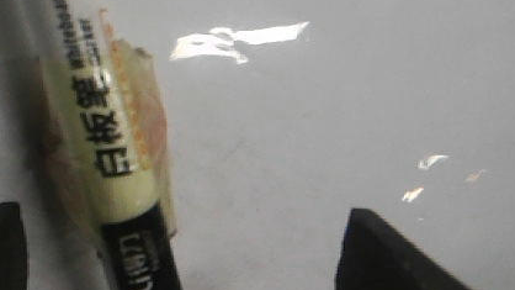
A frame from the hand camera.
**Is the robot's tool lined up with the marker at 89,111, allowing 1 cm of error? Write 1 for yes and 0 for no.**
0

